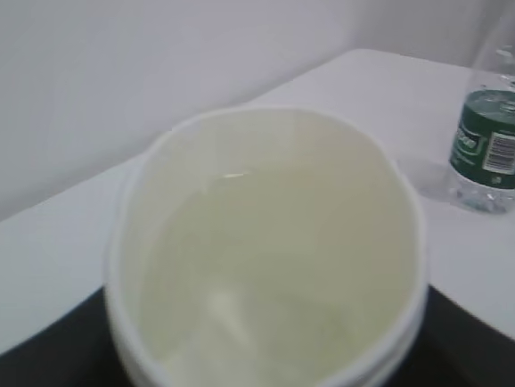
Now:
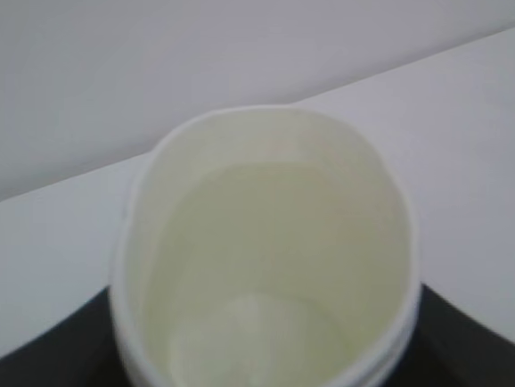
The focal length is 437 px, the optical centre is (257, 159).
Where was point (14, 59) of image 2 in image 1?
out of view
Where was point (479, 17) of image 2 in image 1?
[304, 52]
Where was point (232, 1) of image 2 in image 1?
[1, 70]
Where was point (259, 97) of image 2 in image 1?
[66, 170]
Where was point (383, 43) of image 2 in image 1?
[209, 89]
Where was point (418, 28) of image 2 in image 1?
[244, 70]
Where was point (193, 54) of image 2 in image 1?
out of view
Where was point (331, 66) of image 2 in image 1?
[152, 121]
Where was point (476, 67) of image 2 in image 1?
[302, 106]
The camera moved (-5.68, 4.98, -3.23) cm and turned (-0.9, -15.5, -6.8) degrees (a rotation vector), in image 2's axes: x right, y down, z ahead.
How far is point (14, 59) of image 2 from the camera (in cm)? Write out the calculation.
Match in image 1: out of view, so can't triangulate
Estimated depth ≈ 28.6 cm
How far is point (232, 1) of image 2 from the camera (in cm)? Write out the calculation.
Match in image 1: (1, 70)
Lens distortion: small
Corrected for the turn = (1, 70) rotated by (0.9, 15.5, 6.8) degrees = (151, 52)
Parallax in x = 151 - 232 = -81 px
Pixels from centre = 151 - 257 = -106 px
Depth = (focal length × move right - pixels from centre × move ahead) / parallax = (437 × (-5.68) - (-106) × (-3.23)) / (-81) = (-2482.16 - 342.38) / (-81) = -2824.54 / (-81) = 34.9 cm
